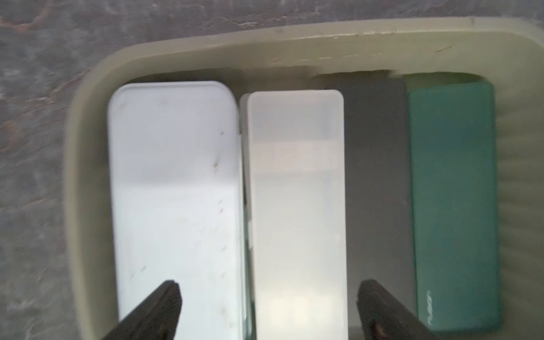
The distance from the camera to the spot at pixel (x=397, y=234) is 18.1 cm.
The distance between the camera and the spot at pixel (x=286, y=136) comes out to 15.1 cm.
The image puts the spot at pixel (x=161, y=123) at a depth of 14.3 cm.
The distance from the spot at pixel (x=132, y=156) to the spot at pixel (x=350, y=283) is 19.6 cm.
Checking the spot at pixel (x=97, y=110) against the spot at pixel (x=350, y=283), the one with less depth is the spot at pixel (x=97, y=110).
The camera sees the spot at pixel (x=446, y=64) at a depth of 16.9 cm.
